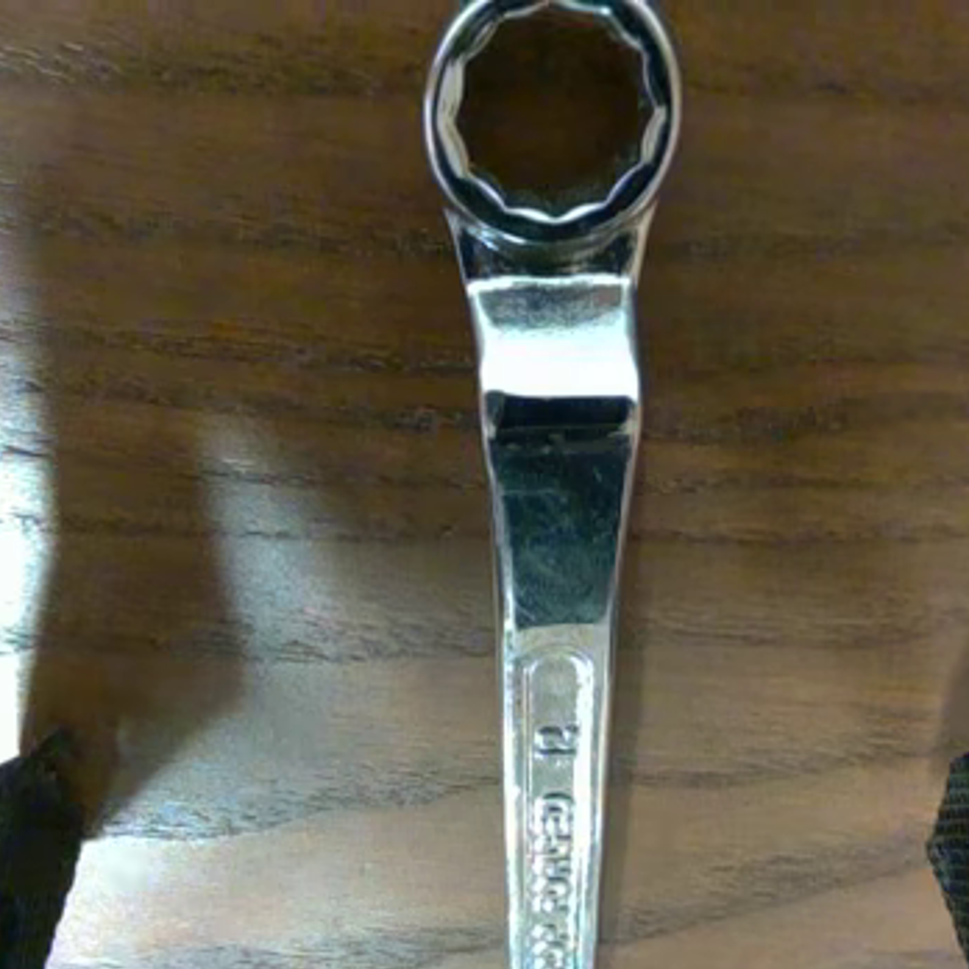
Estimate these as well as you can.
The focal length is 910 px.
Q: Estimate the left/right move needed to align the gripper with the wrench @ (561,530).
A: right 0.6 cm
Q: Up or down in the image to point at the wrench @ (561,530)?
A. down B. up
A: B
